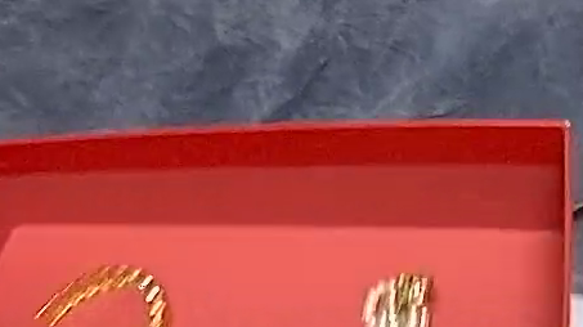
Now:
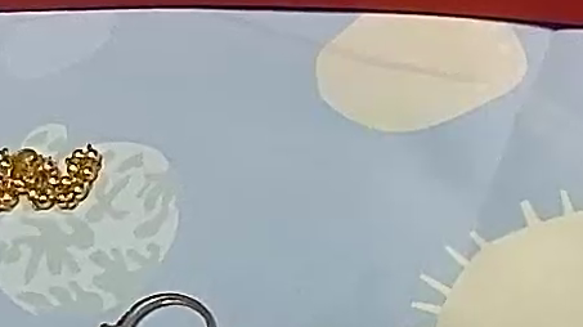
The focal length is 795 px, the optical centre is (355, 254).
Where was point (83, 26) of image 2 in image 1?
out of view
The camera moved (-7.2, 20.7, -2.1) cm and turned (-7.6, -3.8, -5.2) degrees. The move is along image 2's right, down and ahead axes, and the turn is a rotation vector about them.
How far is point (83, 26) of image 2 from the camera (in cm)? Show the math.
Same point in image 1: out of view, so can't triangulate
Depth by eye ≈ 22.6 cm
